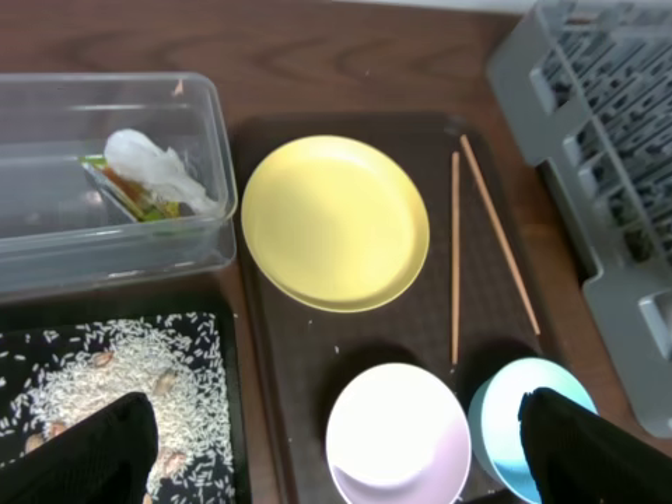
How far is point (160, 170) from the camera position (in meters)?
0.374

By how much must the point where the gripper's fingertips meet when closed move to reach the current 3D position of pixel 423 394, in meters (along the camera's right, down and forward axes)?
(0.074, 0.085, 0.284)

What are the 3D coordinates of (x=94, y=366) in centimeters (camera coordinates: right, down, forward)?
(-18.8, 8.9, 35.1)

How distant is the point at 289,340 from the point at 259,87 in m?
0.275

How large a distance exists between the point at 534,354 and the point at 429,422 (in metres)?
0.148

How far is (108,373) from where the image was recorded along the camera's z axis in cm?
35.1

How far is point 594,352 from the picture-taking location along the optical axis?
1.581 ft

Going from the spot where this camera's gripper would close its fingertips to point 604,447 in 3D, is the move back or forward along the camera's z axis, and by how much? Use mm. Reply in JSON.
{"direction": "back", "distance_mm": 29}

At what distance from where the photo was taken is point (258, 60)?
503 mm

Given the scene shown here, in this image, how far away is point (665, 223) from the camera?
545mm

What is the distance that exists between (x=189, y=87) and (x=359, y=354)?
0.267 m

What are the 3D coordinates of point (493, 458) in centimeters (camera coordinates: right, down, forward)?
(14.1, 18.5, 40.6)

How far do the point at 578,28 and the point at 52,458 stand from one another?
2.213 feet

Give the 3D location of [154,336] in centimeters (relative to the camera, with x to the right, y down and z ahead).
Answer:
(-14.9, 6.9, 37.2)

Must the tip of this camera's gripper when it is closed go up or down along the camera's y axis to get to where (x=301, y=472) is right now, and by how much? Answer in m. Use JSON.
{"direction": "down", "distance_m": 0.144}

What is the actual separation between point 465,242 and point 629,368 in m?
0.212

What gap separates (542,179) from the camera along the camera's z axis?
1.787ft

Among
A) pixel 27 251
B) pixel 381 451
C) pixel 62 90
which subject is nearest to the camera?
pixel 27 251

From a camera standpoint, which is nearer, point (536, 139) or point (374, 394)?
point (374, 394)

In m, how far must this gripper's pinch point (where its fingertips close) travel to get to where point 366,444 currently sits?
0.316

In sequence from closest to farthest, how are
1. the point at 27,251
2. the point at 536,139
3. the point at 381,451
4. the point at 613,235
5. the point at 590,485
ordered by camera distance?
the point at 590,485, the point at 27,251, the point at 381,451, the point at 613,235, the point at 536,139

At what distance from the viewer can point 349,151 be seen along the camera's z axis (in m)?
0.473

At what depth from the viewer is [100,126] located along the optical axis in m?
0.377

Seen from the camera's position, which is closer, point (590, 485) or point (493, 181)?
point (590, 485)

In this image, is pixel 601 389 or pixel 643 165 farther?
pixel 643 165

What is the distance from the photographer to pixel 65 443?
0.072m

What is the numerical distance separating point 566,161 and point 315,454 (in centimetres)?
40.1
